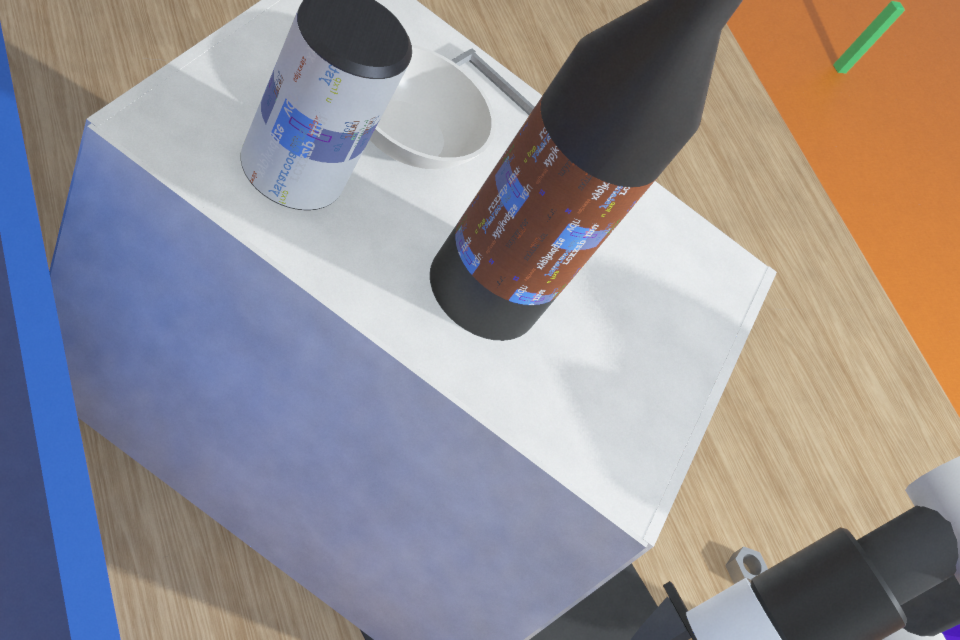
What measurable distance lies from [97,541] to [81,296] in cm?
28.8

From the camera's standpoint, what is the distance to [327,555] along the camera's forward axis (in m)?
0.809

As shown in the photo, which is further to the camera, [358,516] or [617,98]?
[358,516]

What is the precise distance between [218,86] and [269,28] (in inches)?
2.95

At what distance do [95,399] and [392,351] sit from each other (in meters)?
0.294

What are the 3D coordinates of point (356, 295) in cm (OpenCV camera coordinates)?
(-7.3, -1.4, 65.9)

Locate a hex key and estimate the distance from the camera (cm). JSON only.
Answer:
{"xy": [494, 78], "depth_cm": 82.5}

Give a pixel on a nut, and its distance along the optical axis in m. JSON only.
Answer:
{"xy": [746, 558], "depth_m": 1.052}

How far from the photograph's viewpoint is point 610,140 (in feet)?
1.818

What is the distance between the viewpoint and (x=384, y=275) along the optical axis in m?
0.677

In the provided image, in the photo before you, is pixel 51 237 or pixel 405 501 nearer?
pixel 405 501

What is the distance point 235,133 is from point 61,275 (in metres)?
0.164

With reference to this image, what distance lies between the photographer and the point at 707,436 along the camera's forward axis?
1132 millimetres

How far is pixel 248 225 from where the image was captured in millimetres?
653

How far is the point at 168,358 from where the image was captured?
748 millimetres

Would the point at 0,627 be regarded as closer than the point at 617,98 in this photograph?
No

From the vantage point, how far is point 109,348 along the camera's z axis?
0.773m

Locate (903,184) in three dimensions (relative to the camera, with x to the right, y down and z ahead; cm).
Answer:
(127.0, -40.6, 334.5)

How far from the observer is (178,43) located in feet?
3.674
